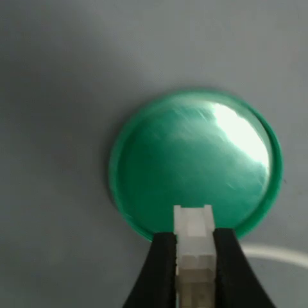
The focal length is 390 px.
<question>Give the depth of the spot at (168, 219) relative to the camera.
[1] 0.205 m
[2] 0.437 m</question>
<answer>1</answer>
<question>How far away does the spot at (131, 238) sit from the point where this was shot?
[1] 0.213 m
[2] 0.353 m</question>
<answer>1</answer>
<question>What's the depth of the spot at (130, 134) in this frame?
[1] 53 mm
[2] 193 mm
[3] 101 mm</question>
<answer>2</answer>
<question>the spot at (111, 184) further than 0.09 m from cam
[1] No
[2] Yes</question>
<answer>2</answer>
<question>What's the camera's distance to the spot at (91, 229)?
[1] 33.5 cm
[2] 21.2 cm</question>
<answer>2</answer>
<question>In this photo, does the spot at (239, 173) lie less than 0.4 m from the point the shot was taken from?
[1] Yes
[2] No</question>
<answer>1</answer>
